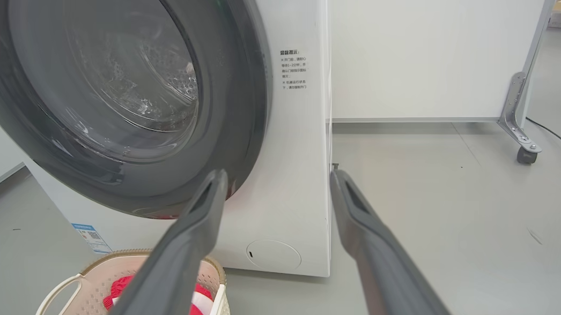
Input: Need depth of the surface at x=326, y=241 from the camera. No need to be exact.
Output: 456 mm.
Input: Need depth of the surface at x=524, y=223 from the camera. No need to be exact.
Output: 611 mm.
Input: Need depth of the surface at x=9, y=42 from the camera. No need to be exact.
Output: 344 mm.
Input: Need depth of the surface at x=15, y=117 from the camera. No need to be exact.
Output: 380 mm.
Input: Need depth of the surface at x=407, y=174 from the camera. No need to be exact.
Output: 804 mm.
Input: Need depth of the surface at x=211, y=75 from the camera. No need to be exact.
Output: 291 mm.
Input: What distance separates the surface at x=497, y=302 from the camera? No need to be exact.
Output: 468 mm.
